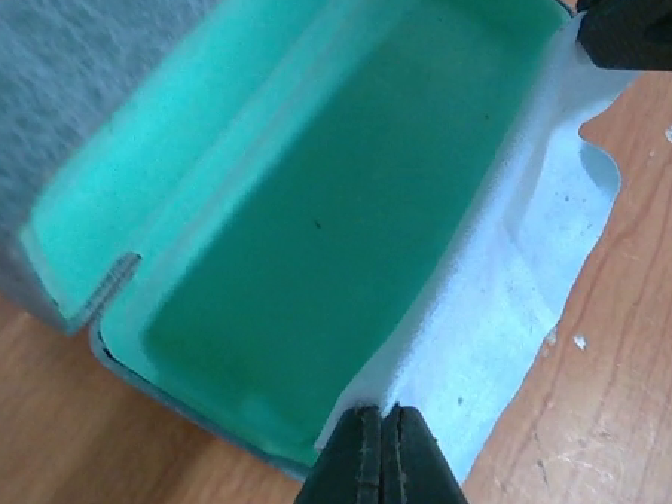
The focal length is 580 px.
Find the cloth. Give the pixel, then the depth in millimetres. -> (525, 277), 147 mm
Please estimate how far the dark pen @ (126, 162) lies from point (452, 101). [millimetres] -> not visible
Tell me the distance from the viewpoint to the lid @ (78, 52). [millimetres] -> 59 mm
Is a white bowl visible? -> no
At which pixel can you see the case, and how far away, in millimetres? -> (330, 246), 149 mm
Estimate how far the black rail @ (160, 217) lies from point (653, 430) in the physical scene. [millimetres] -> not in view
